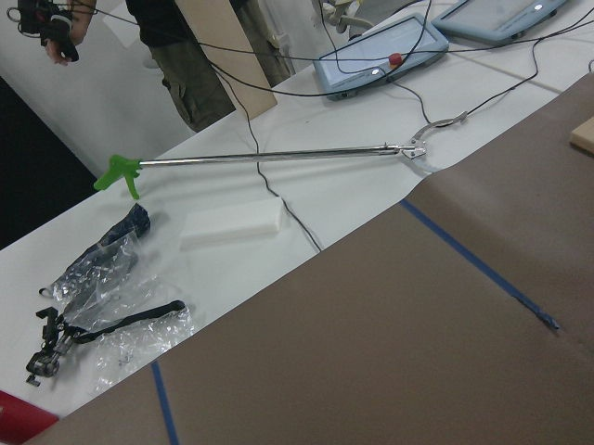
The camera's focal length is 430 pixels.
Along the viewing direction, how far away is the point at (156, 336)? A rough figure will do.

That's 71 centimeters.

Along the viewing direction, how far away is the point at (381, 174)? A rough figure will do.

That's 79 centimeters.

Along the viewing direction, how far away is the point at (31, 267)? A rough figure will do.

That's 101 centimeters.

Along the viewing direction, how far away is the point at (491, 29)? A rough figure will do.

That's 94 centimeters.

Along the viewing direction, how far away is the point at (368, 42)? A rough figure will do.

That's 108 centimeters.

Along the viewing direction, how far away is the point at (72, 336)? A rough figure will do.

That's 74 centimeters.

